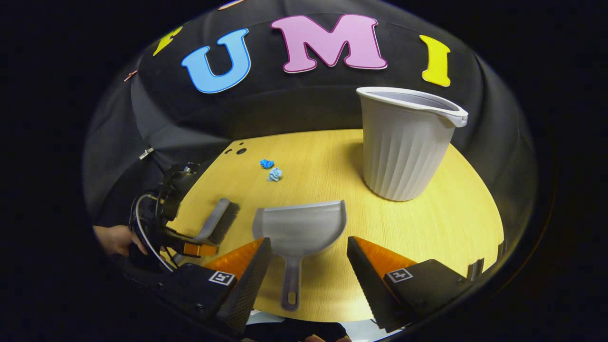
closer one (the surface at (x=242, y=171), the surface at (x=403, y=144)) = the surface at (x=403, y=144)
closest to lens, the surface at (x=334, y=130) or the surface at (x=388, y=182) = the surface at (x=388, y=182)
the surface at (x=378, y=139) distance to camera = 24.9cm
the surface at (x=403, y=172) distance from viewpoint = 25.0cm
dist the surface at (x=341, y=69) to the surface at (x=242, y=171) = 52.7cm
